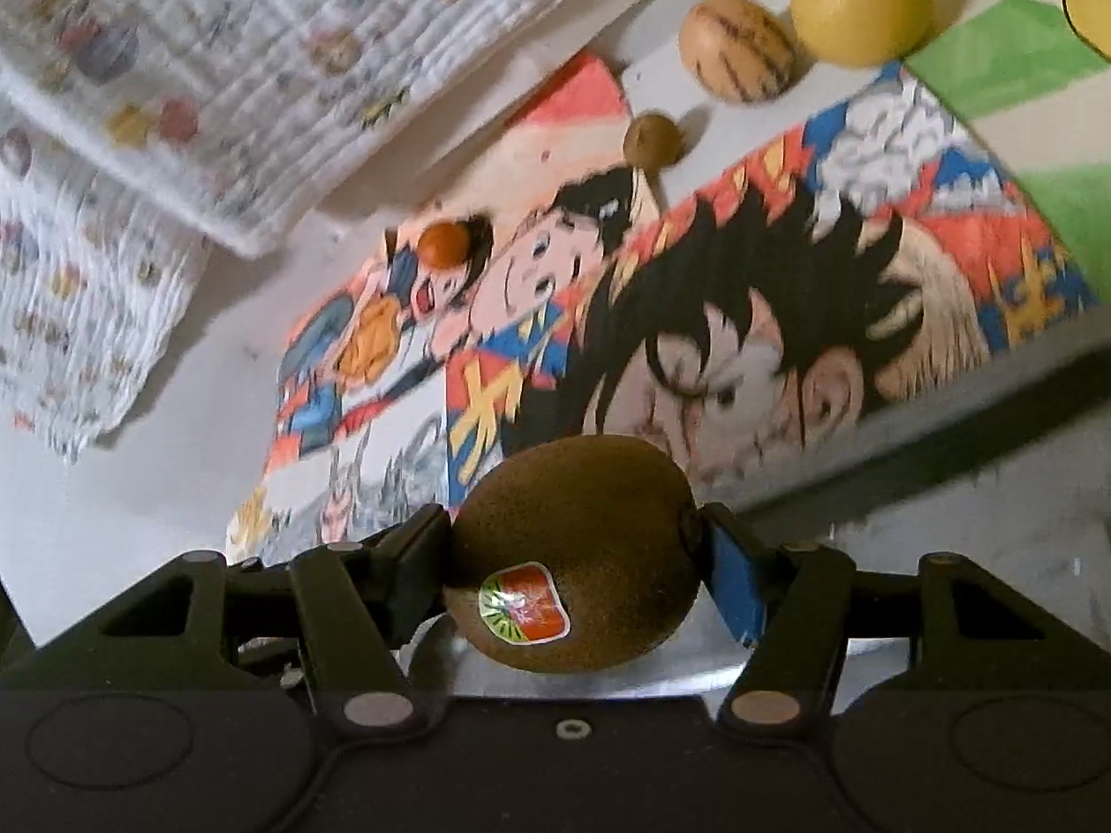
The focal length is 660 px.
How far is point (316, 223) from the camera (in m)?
0.458
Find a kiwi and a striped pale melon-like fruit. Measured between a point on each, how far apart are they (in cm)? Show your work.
Kiwi: at (573, 570), depth ≈ 11.6 cm
Striped pale melon-like fruit: at (735, 48), depth ≈ 25.1 cm
Offset across the image ≈ 18.3 cm
Depth offset = 25.1 − 11.6 = 13.5 cm
Total distance = √(offset across the image² + depth offset²) = √(18.3² + 13.5²) = 22.7 cm
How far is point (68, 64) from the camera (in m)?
0.271
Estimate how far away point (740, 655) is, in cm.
16.9
